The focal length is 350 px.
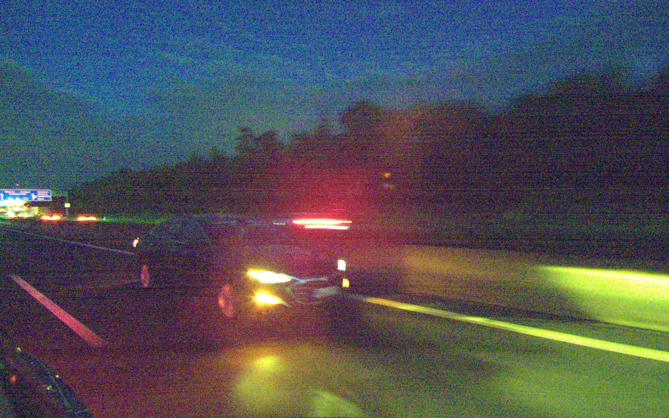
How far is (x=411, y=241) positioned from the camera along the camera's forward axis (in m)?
7.36

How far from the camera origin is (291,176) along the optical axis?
42.5 meters

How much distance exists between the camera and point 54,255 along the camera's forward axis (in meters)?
13.4

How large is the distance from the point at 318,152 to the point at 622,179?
2615cm

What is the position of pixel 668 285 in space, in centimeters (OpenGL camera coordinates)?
(430, -96, -441)

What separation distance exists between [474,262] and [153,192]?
236ft

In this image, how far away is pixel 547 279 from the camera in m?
5.26

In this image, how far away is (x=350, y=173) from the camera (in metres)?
39.0

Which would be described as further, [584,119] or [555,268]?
[584,119]

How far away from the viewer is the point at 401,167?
33.9 meters

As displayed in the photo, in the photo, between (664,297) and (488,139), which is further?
(488,139)

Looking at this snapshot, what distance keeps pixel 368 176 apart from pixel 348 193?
2757 mm

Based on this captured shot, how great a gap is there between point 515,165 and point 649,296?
2379 cm

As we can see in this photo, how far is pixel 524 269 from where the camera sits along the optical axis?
18.0 feet

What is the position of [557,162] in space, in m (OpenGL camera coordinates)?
(15.49, 3.00, -23.63)

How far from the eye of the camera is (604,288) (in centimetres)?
482

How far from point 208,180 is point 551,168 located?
49.8 m

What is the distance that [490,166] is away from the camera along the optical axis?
96.2 ft

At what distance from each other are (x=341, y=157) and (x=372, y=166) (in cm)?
463

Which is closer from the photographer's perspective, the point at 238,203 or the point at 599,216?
the point at 599,216

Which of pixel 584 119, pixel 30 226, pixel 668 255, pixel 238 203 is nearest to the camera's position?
pixel 668 255

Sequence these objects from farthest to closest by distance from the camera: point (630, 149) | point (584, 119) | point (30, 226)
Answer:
point (30, 226), point (584, 119), point (630, 149)

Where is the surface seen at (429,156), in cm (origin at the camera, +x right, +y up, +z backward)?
(883, 442, -3077)
